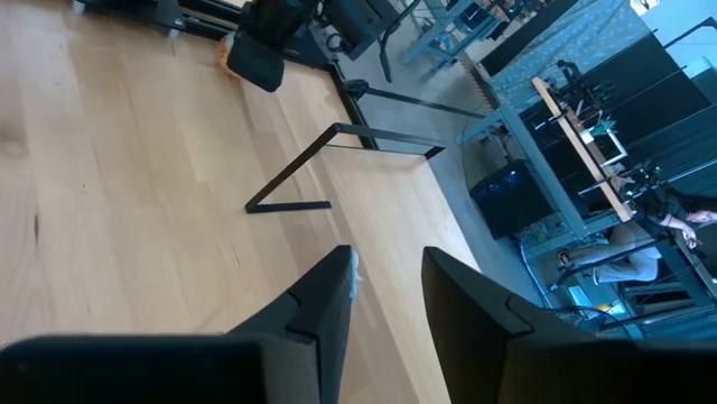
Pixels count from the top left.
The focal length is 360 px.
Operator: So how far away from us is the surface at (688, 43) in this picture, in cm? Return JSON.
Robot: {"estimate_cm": 326}
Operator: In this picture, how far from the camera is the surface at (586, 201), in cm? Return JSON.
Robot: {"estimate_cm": 275}
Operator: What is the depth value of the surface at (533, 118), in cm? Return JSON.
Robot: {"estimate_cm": 297}
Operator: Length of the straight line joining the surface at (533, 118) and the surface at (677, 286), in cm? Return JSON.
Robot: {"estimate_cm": 176}
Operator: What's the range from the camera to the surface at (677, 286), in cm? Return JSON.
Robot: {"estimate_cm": 289}
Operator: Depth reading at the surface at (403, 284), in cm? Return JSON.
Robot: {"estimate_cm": 34}
